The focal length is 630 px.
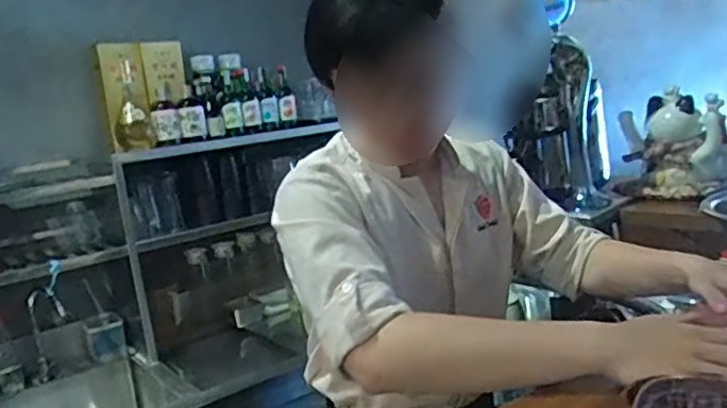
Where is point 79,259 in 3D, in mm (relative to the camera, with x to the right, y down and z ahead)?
(-768, 151, 1706)

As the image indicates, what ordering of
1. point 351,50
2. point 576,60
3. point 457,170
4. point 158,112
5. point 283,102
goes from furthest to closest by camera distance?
point 283,102 → point 158,112 → point 576,60 → point 457,170 → point 351,50

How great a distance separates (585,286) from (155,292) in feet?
4.645

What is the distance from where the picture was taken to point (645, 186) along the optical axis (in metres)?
1.537

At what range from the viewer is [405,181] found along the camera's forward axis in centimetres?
89.8

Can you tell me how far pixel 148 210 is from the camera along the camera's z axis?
6.104 ft

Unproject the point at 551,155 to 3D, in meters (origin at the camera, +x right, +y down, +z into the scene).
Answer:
(0.468, -0.121, 1.577)

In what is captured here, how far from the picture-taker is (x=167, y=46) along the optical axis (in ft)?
6.170

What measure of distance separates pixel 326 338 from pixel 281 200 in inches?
8.77

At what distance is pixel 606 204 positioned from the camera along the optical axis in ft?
4.864

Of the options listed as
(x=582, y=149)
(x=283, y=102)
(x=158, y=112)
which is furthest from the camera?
(x=283, y=102)

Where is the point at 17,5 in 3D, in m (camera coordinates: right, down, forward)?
(-0.979, -0.561, 1.789)

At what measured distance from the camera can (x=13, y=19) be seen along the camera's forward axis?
1.790m

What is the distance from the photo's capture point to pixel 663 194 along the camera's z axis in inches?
58.94

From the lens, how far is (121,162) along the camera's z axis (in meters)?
1.781

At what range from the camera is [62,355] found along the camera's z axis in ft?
6.134

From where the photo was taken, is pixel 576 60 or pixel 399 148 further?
pixel 576 60

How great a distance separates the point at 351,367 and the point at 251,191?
4.424ft

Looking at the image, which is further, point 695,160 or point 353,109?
point 695,160

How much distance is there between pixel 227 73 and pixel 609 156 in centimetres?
115.1

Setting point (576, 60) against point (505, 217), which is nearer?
point (505, 217)

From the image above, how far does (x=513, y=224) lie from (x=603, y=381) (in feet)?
1.355

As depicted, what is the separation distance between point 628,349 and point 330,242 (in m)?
0.352
